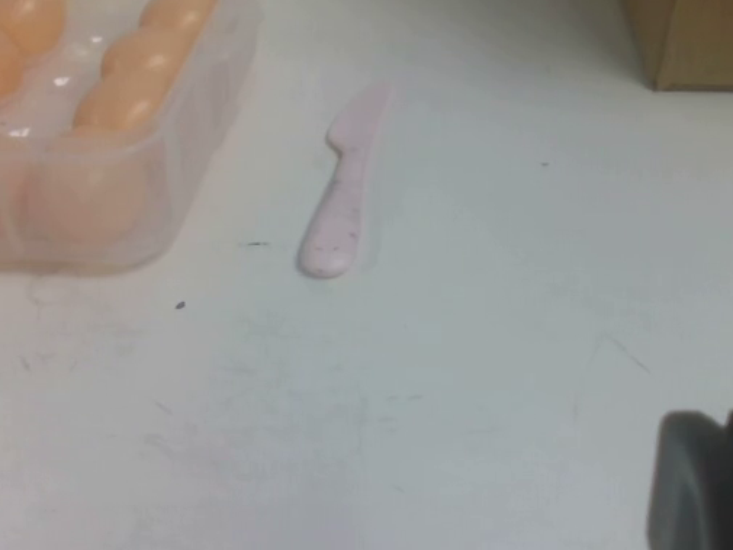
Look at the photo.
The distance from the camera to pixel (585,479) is 267 millimeters.
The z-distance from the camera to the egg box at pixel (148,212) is 344 millimeters.
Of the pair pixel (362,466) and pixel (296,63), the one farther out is pixel (296,63).
